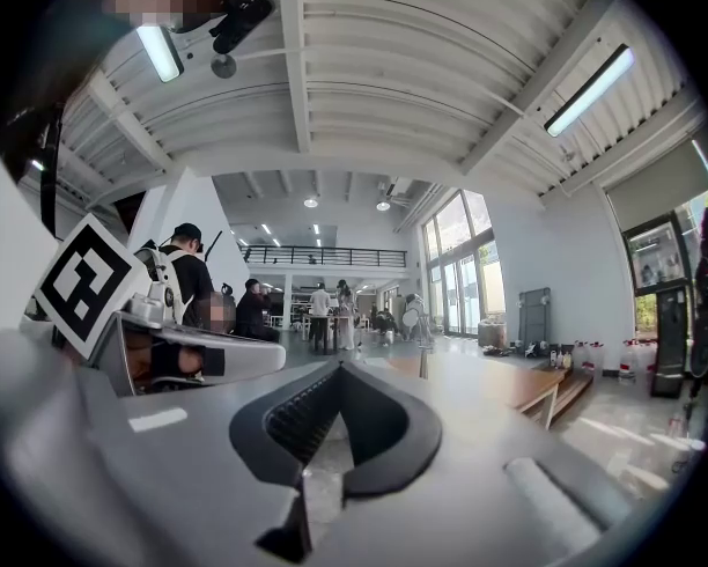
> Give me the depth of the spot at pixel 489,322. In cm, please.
about 355.8 centimeters
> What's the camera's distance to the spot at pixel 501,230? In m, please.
about 3.167 meters
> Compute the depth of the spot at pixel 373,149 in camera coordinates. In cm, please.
about 162.6 centimeters
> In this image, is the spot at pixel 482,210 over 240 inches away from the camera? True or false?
false
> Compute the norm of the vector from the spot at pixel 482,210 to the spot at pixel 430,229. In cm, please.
about 281.7 centimeters
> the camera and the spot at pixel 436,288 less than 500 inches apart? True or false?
true
